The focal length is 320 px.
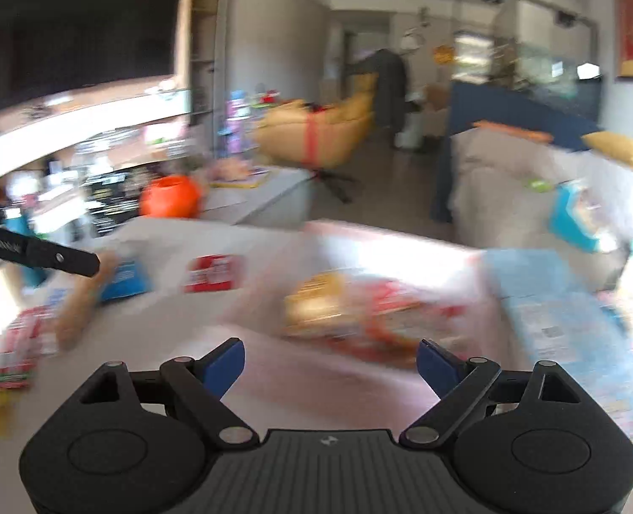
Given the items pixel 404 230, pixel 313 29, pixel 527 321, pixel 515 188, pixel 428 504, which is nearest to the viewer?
pixel 428 504

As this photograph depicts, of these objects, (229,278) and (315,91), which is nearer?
(229,278)

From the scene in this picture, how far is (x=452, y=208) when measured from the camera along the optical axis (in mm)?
1578

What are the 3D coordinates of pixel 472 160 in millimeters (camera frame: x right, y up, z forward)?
(766, 486, 1380)

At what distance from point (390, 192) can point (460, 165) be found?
0.836 m

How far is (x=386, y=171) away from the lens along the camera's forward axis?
2822mm

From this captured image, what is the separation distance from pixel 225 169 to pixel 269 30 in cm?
316.0

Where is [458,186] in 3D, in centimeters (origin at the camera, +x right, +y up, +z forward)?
(74.7, 38.1, 152.7)

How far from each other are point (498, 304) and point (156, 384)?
1.918ft

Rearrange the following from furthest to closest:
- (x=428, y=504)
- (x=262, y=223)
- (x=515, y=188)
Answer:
1. (x=515, y=188)
2. (x=262, y=223)
3. (x=428, y=504)

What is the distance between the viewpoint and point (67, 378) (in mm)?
216

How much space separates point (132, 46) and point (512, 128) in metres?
2.472

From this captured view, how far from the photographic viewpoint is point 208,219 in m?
0.804

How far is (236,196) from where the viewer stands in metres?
0.954

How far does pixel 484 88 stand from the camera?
137.0 cm

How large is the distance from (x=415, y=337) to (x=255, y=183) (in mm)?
906

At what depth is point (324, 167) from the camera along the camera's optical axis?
6.305 feet

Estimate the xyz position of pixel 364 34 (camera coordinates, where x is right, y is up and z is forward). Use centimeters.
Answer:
(78.6, 390.6, 446.6)

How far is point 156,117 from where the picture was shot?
1.983m

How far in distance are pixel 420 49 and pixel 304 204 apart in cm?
475.3

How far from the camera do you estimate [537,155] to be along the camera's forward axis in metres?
1.244

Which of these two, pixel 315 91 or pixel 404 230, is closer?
pixel 404 230

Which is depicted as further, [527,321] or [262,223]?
[262,223]
